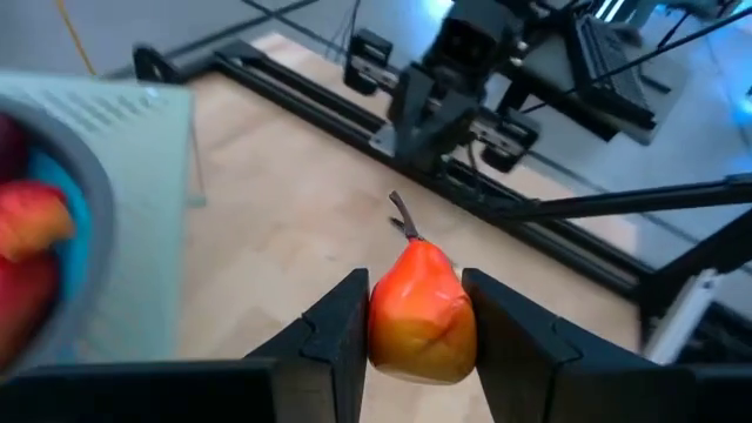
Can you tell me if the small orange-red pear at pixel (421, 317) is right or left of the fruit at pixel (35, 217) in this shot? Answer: Right
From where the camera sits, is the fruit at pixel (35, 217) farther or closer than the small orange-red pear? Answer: Farther
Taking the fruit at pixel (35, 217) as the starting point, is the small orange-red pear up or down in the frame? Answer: Down
